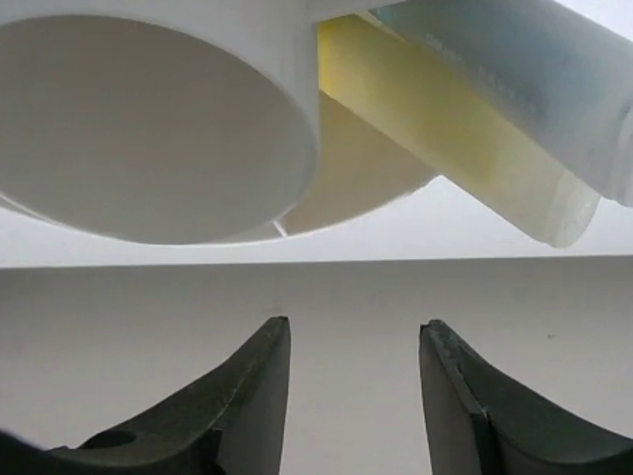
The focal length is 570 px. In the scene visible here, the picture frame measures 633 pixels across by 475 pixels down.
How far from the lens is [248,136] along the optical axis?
11.4cm

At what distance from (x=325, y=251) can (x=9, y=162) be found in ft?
0.904

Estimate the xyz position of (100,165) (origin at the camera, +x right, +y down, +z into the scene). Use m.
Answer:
(-0.045, -0.015, 0.122)

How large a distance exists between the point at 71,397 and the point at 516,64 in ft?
1.359

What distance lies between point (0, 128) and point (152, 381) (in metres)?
0.345

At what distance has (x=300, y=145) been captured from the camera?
0.338 feet

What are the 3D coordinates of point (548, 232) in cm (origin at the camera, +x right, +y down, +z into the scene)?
(4.6, -0.1, 11.0)

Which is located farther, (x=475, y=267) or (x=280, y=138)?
(x=475, y=267)

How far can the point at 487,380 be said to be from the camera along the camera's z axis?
3.78 inches

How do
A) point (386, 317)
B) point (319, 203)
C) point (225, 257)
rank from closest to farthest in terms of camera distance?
point (319, 203)
point (225, 257)
point (386, 317)

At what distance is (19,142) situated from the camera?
11.2 cm

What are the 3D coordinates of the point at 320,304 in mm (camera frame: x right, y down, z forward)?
(4, 53, 450)

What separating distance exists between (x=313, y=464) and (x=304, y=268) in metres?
0.149

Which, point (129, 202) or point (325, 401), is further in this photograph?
point (325, 401)

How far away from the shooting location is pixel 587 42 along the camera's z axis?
0.082m

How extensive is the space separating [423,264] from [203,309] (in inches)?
7.04

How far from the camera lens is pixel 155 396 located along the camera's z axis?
0.418 m

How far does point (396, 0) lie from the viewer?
0.102 meters

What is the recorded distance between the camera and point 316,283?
18.00 inches

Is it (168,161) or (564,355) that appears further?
(564,355)

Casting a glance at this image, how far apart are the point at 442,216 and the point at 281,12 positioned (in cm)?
26.2

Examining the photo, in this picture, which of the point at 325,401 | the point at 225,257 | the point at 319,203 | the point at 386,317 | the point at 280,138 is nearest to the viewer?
the point at 280,138

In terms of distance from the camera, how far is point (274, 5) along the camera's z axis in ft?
0.311
